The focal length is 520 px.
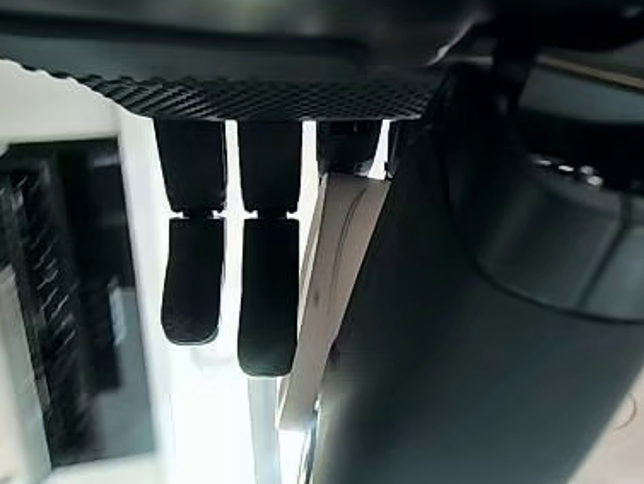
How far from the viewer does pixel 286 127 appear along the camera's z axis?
0.139 metres

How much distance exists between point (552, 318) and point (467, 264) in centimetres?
1.2

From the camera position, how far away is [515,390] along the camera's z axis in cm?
6.8

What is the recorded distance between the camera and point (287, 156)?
0.473 ft

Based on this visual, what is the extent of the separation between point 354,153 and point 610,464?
4.21 inches

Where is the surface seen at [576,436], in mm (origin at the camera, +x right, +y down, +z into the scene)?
(34, 26, 71)

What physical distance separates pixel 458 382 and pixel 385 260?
0.019 m

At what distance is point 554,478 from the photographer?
0.251 ft

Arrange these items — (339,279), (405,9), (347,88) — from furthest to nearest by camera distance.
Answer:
(339,279)
(347,88)
(405,9)

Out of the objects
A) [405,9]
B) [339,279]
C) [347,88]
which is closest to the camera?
[405,9]

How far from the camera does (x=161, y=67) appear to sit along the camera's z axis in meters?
0.064

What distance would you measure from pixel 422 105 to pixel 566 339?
46 mm

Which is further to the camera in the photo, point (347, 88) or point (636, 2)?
point (347, 88)

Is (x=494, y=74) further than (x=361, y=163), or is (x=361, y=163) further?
(x=361, y=163)

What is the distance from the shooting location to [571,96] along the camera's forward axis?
5.4 centimetres

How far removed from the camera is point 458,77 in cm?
6.3

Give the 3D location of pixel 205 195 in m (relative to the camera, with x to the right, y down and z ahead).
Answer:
(-0.034, -0.013, 0.149)

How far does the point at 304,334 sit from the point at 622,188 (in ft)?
0.304

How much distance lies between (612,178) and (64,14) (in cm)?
6.1

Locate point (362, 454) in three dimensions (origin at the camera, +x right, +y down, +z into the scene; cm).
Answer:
(0.6, 3.2, 8.1)

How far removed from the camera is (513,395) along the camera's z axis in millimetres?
68

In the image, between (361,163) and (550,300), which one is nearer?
(550,300)

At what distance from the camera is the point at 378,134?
138mm
